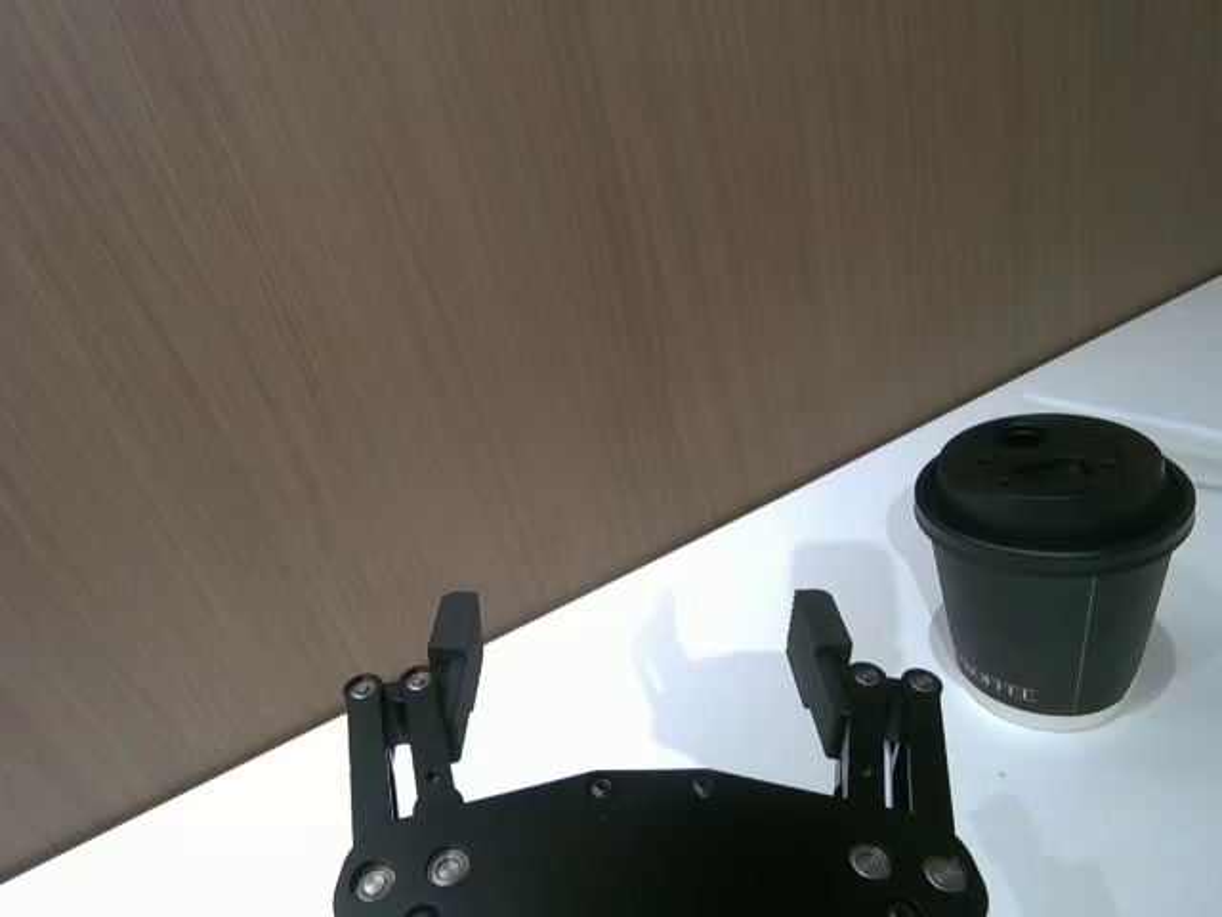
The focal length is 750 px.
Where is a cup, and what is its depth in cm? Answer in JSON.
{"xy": [1054, 554], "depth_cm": 24.1}
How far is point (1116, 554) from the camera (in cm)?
23.8
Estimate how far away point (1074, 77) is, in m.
0.49
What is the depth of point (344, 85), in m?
0.32
